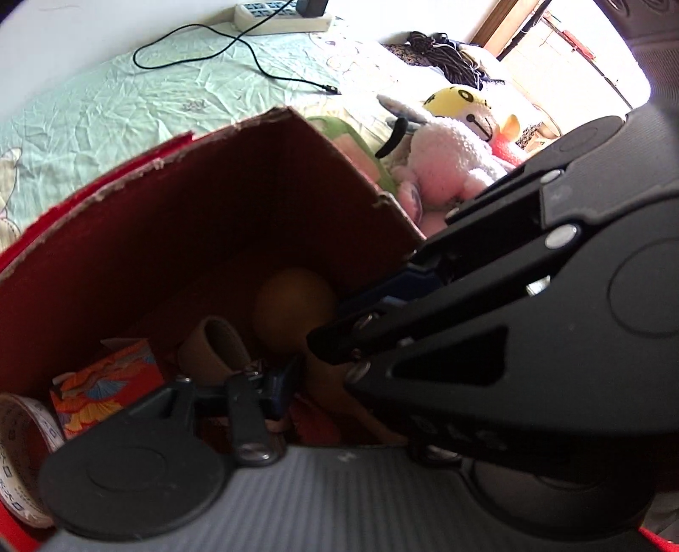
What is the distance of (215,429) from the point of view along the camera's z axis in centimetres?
16.4

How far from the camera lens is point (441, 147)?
0.707 ft

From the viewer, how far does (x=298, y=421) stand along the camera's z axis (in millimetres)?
160

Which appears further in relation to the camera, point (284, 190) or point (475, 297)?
point (284, 190)

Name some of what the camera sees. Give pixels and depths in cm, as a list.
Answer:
- yellow plush toy [463, 106]: 30.5 cm

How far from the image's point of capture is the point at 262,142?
145mm

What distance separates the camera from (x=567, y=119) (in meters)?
1.84

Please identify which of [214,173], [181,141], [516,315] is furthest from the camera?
[214,173]

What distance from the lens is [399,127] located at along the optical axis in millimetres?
221

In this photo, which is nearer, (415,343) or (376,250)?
(415,343)

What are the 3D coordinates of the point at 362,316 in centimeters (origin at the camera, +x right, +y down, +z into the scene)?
(0.4, 1.1, 10.1)

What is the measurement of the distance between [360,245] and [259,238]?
110 millimetres

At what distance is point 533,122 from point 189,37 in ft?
3.70

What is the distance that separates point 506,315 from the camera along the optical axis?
0.152 ft

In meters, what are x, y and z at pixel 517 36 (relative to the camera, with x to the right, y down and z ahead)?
(0.851, -1.254, 1.067)

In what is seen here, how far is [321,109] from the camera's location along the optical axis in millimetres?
333

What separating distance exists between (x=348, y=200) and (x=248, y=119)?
0.06m

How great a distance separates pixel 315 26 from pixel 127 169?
502mm
